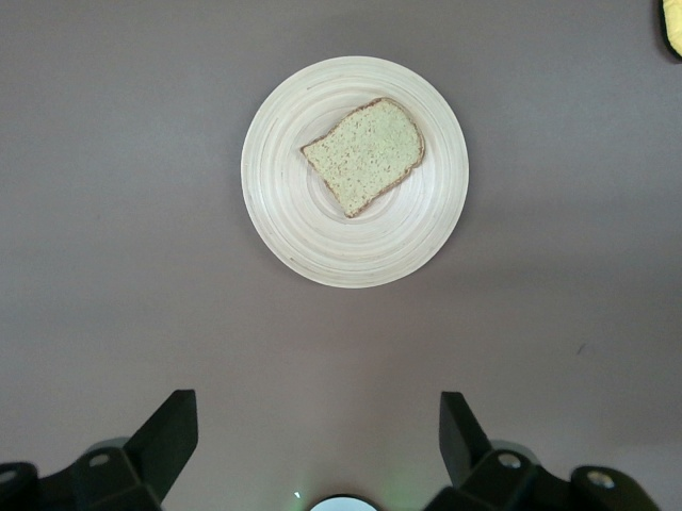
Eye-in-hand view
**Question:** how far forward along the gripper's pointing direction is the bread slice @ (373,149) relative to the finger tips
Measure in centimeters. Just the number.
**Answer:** 39.9

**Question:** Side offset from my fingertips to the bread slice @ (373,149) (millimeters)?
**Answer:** 48 to the right

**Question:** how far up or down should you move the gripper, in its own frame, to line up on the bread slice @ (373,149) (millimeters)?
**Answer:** 174 up

